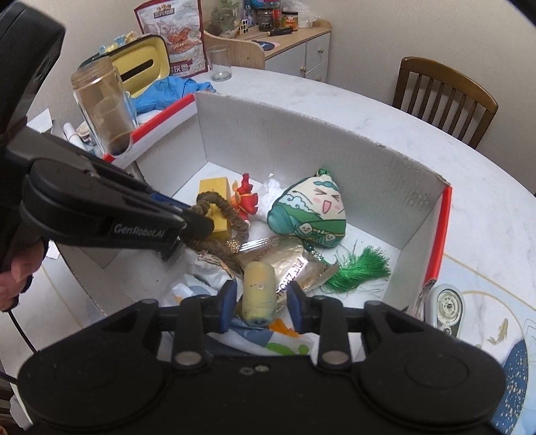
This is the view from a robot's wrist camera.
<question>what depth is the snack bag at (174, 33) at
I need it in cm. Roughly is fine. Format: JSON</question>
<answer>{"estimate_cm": 42}</answer>
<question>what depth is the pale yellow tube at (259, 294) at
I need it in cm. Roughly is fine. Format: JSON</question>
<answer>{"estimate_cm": 15}</answer>
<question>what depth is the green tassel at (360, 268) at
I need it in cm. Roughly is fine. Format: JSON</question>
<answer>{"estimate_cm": 23}</answer>
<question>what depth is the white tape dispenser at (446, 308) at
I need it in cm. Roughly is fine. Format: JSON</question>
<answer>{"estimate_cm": 19}</answer>
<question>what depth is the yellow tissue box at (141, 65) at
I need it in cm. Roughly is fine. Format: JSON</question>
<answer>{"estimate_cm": 40}</answer>
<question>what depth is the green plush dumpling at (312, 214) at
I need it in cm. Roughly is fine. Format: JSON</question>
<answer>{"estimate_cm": 21}</answer>
